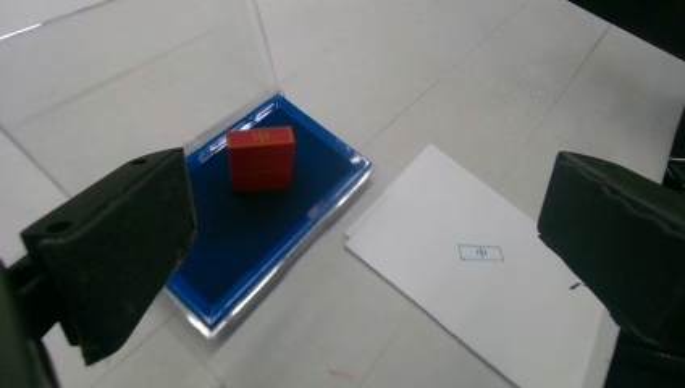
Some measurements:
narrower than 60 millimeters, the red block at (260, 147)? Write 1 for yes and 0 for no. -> 1
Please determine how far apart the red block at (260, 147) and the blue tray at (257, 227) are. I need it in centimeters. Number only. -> 4.6
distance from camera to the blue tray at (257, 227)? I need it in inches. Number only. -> 7.5
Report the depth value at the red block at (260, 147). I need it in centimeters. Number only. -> 17.0
